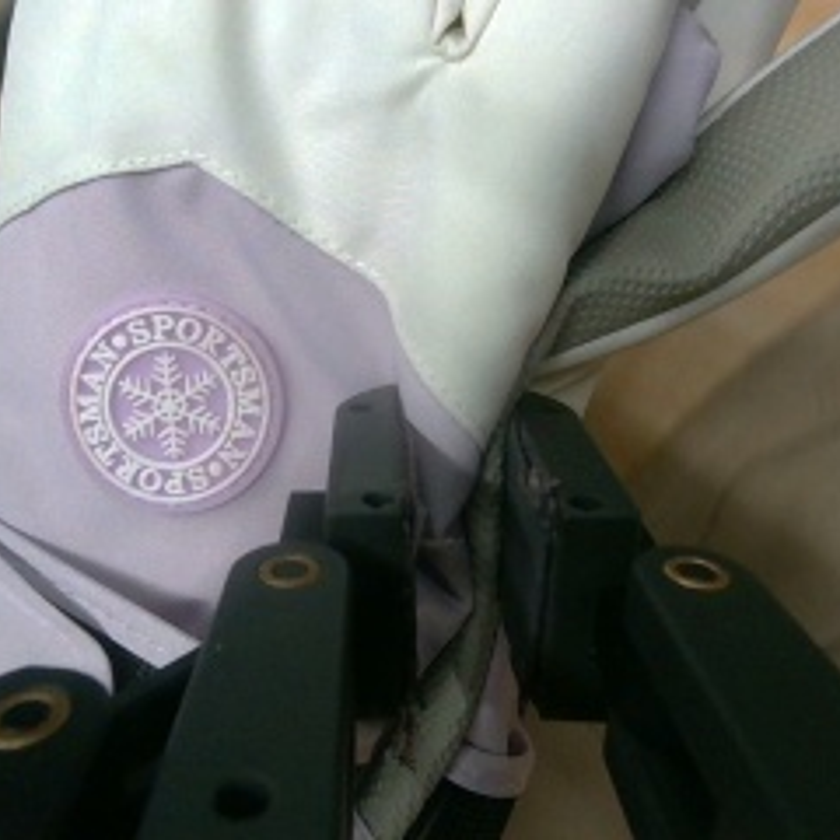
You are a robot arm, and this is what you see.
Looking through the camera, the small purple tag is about 4 in away.
